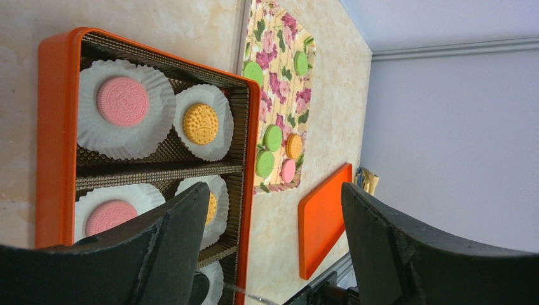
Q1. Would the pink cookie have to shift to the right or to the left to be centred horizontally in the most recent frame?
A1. right

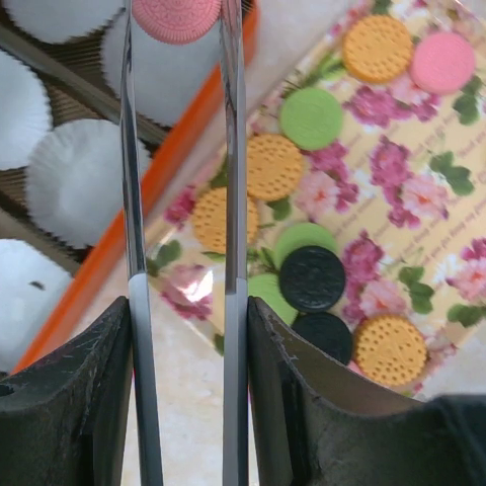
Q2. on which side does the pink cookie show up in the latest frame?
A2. right

